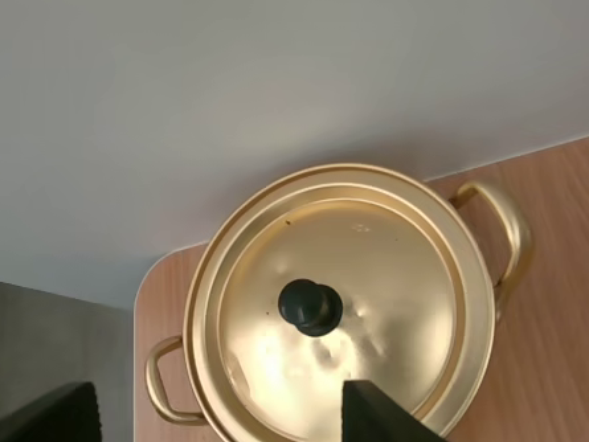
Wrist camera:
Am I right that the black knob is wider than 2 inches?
nope
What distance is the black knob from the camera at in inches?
9.8 inches
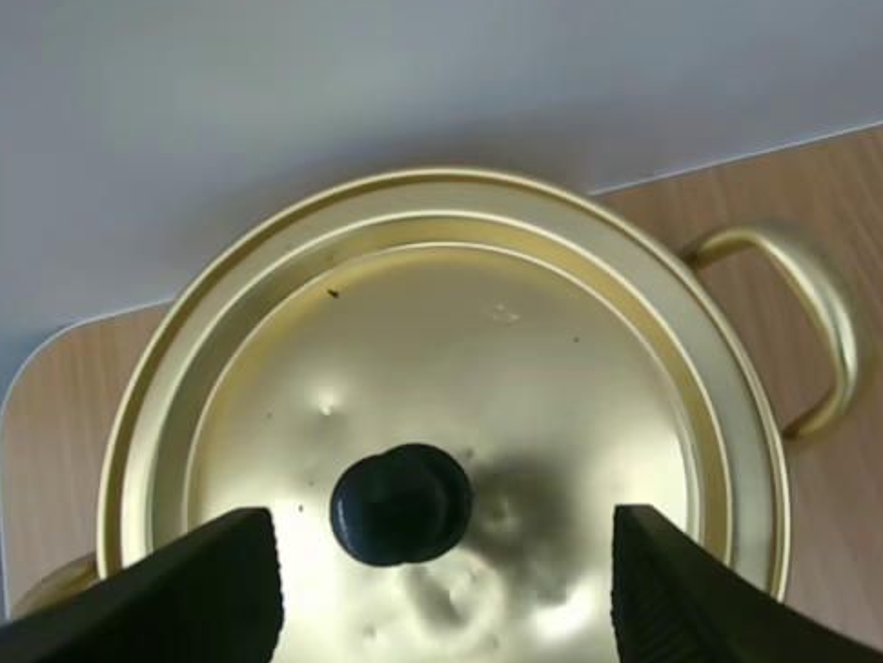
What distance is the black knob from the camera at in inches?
5.8 inches
